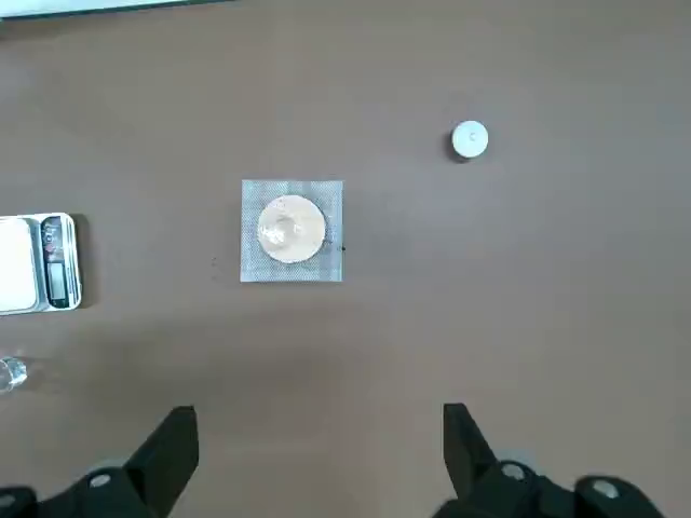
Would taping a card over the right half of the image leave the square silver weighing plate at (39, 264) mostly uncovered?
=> yes
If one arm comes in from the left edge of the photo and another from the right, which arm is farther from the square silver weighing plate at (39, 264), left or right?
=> right
